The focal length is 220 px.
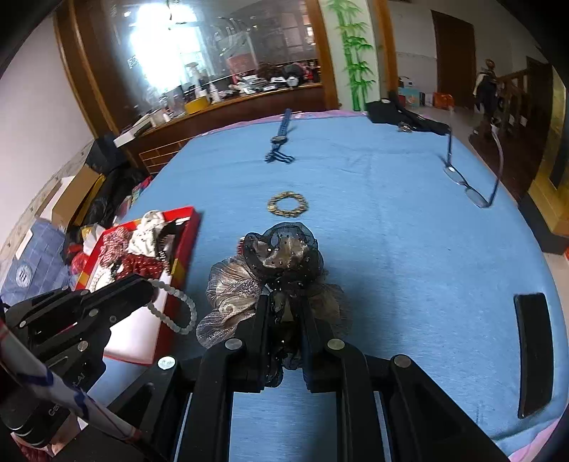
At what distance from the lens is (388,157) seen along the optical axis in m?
0.388

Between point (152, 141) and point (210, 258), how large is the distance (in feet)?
3.470

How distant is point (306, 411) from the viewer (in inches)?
6.20

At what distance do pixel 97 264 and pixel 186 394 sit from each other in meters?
0.462

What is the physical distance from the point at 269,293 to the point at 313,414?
135 mm

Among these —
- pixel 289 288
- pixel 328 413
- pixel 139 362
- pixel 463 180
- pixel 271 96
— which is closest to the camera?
pixel 289 288

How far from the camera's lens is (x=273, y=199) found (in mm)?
353

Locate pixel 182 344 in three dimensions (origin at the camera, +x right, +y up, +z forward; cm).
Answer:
(-11.8, -11.9, 22.5)

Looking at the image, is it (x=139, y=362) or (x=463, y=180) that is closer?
(x=139, y=362)

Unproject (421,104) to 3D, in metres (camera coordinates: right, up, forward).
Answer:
(2.527, 2.523, 2.679)

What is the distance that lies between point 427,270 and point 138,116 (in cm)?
162.3

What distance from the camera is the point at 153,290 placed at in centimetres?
13.4

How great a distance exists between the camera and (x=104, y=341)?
8.2cm

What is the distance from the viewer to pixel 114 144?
3.251 ft

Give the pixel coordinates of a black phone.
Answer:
(533, 352)

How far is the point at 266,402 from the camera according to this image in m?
0.170

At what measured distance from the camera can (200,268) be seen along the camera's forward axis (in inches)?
11.70

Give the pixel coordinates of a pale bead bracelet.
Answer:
[176, 307]

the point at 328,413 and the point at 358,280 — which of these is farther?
the point at 358,280
